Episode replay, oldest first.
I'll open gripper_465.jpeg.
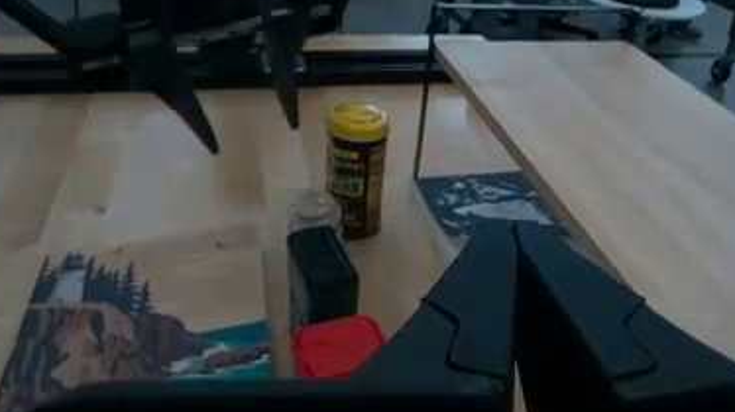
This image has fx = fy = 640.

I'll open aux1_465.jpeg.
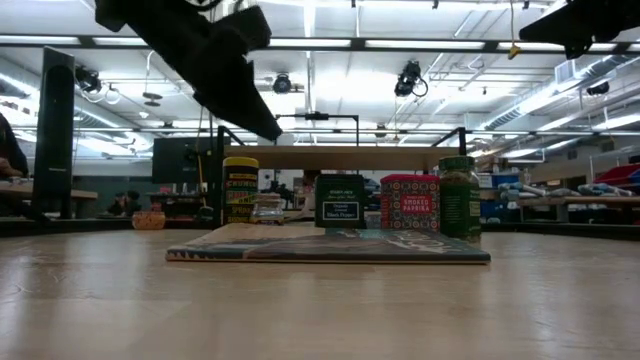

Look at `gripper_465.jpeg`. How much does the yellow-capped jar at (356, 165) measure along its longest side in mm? 116 millimeters
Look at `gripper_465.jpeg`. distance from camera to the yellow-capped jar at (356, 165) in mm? 511 millimeters
